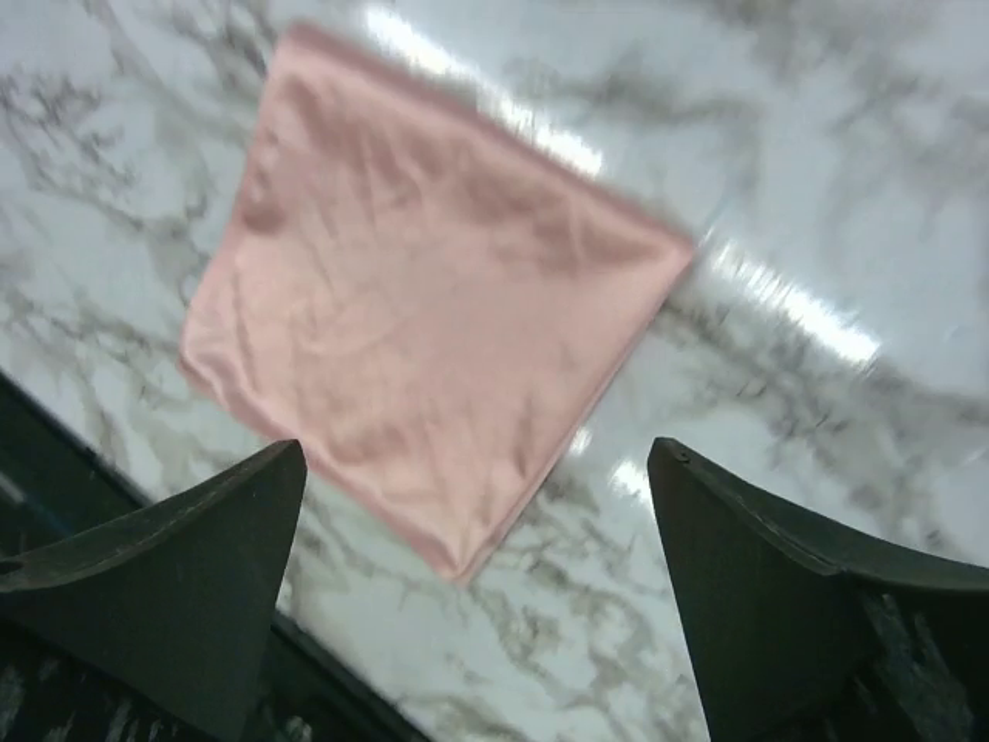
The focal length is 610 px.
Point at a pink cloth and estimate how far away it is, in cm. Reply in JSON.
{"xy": [421, 302], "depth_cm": 35.5}
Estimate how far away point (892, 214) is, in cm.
28.2
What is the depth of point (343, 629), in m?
0.416
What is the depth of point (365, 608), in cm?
40.8
